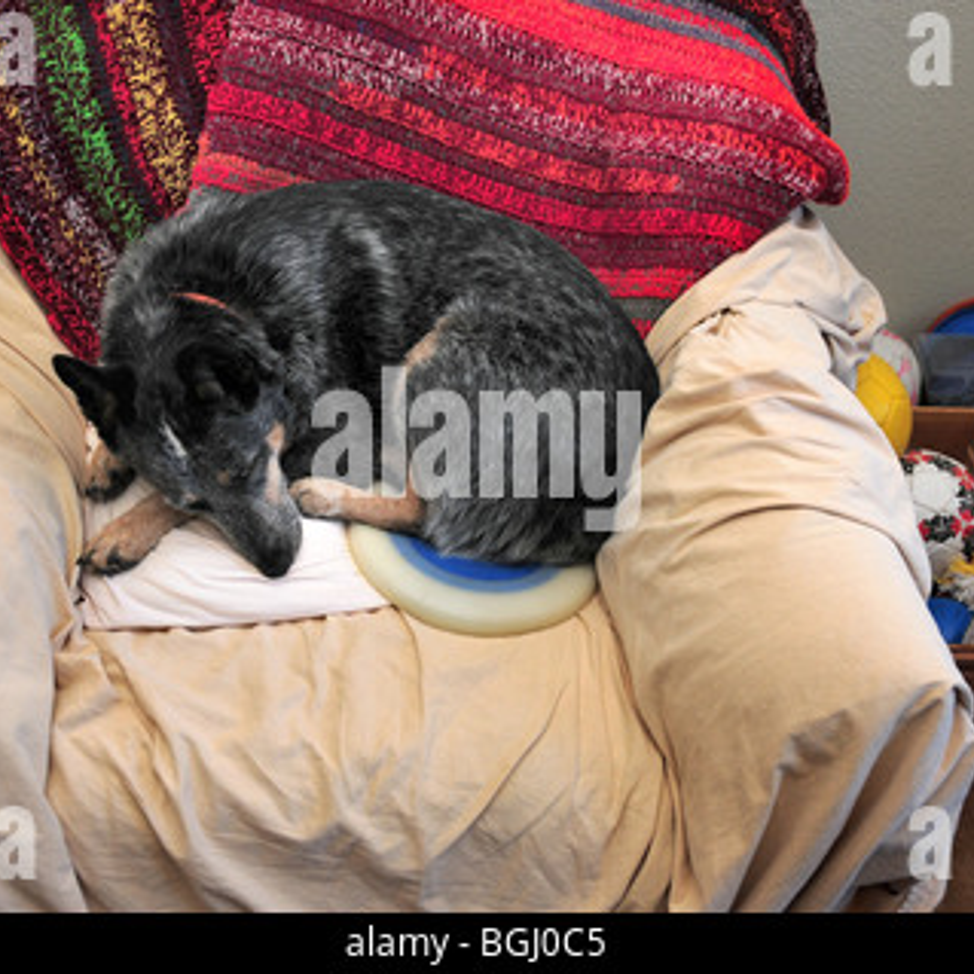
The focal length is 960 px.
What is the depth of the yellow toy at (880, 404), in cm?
265.6
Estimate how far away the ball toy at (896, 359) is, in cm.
300.9
